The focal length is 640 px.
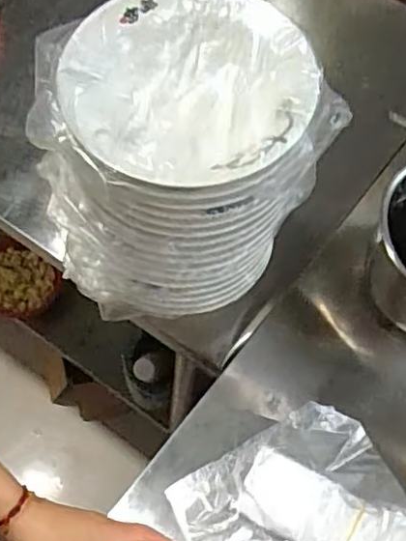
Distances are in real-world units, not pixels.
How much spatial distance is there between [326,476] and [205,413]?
14.7cm

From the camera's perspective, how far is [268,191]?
0.504m

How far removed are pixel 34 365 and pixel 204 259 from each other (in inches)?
47.59

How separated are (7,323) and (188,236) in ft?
4.121

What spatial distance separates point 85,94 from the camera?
48.7cm

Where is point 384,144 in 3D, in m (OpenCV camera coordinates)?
(0.230, -0.156, 0.856)

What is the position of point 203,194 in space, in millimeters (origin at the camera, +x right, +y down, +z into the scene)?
(0, -54, 480)

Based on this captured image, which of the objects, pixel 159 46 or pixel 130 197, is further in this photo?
pixel 159 46

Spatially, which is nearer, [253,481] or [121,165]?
[121,165]

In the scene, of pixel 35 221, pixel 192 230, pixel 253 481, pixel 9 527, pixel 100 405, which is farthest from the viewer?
pixel 100 405

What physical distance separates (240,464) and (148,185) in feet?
0.943

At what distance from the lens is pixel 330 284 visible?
828mm

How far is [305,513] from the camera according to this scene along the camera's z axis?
23.28 inches

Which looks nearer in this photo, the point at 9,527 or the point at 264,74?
the point at 9,527

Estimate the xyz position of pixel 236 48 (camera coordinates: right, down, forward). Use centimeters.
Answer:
(2.7, -18.0, 56.4)

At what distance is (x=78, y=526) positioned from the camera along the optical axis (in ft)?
1.619

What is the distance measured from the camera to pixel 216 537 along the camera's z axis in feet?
1.892

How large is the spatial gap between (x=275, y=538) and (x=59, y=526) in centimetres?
21.5

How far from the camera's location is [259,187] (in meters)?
0.492

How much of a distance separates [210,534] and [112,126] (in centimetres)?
37.1

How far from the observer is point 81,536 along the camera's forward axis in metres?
0.493

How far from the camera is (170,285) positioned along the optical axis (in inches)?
23.40

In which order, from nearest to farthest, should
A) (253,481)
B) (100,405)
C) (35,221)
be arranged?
(253,481) → (35,221) → (100,405)
